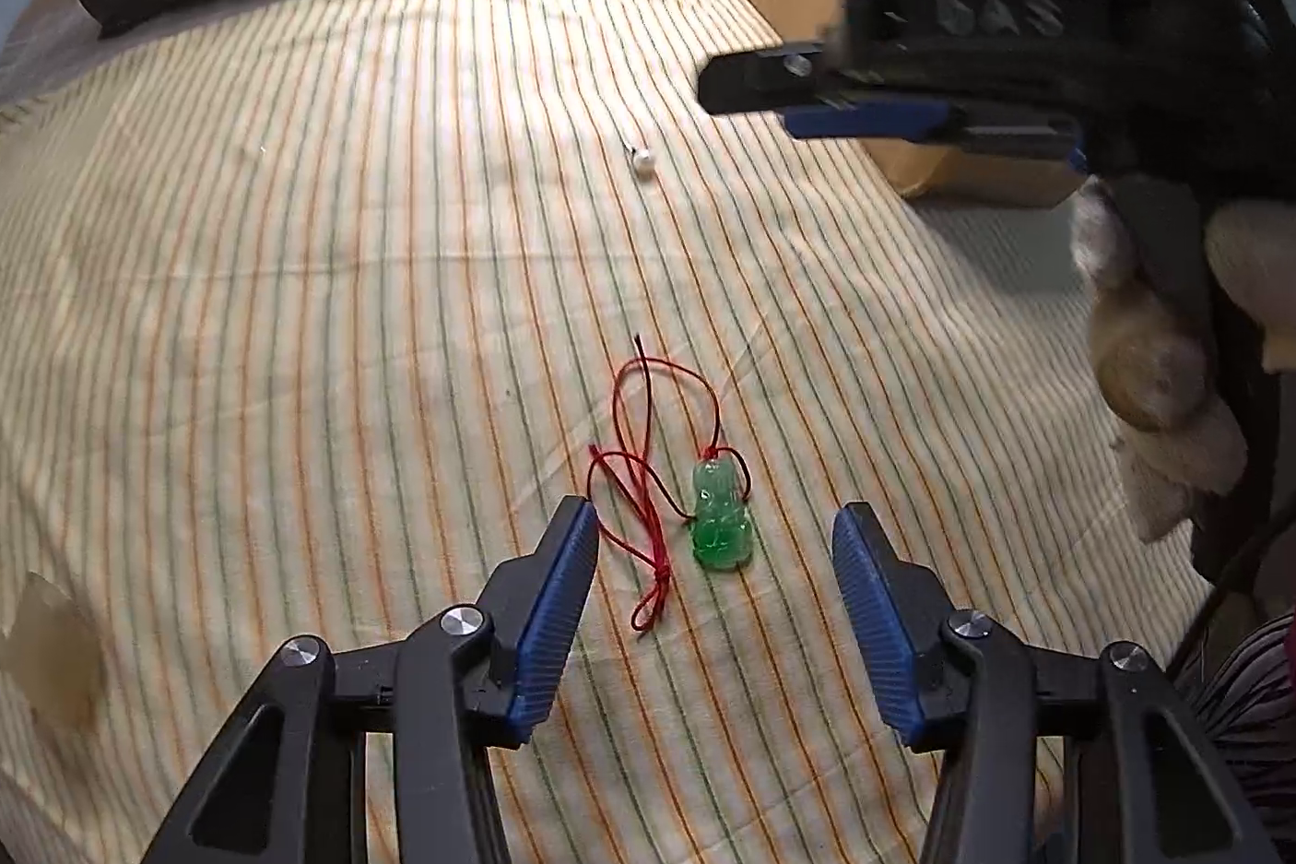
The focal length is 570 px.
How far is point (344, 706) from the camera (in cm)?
6.0
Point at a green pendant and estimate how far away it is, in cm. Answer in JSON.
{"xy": [724, 529], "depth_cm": 15.2}
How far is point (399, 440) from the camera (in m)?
0.136
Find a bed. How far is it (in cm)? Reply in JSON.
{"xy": [341, 248], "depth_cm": 15.4}
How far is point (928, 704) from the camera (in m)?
0.065
